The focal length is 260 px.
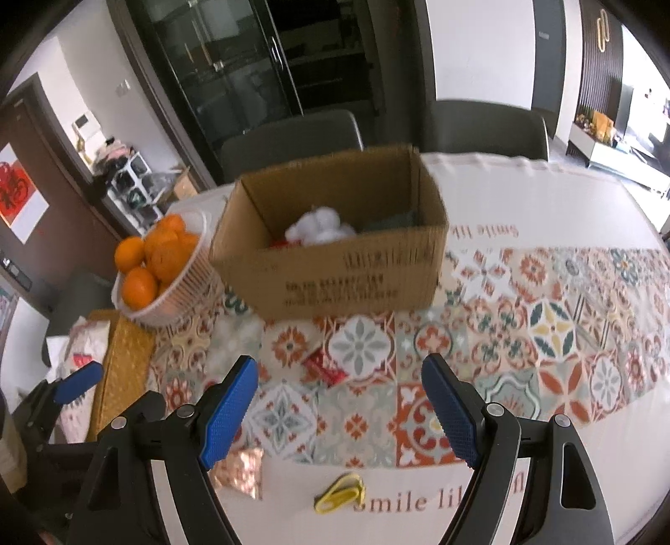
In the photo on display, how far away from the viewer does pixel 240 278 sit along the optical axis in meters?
0.258

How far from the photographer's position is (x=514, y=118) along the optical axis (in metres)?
0.443

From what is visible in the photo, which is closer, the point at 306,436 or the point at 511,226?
the point at 306,436

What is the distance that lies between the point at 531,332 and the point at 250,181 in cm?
42.7

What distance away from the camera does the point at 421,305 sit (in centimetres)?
31.0

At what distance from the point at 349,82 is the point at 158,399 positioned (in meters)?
3.266

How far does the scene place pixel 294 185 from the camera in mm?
321

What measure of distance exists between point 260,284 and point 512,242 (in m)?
0.382

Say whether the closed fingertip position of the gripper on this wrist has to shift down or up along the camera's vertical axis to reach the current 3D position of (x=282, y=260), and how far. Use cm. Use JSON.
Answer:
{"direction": "up", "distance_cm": 6.2}

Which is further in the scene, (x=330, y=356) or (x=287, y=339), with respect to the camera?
(x=287, y=339)

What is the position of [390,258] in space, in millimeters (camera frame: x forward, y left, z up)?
(229, -46, 27)

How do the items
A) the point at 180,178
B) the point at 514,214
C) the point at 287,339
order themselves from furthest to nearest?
the point at 180,178, the point at 514,214, the point at 287,339

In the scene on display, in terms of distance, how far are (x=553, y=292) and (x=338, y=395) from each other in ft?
1.124

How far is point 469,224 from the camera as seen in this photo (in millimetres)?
383

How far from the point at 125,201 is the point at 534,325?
2197mm

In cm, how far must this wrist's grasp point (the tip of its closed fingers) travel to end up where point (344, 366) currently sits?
18.5

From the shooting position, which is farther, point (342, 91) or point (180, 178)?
point (342, 91)

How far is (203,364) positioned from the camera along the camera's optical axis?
1.126 feet

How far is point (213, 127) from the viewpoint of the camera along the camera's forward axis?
1.258 meters

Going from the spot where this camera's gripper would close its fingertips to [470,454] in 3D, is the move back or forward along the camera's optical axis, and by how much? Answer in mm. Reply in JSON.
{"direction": "back", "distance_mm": 68}

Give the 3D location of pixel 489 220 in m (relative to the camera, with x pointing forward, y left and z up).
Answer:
(0.379, -0.259, 0.117)

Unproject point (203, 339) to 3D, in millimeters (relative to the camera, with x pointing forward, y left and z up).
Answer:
(367, 216, -81)

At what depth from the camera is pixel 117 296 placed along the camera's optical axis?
38.4 cm

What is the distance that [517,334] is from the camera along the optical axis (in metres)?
0.274

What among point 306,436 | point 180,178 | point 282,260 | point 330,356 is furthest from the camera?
point 180,178

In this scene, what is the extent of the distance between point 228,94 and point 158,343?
143.8 centimetres

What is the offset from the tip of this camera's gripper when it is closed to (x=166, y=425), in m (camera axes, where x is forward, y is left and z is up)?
(-0.067, 0.058, -0.009)
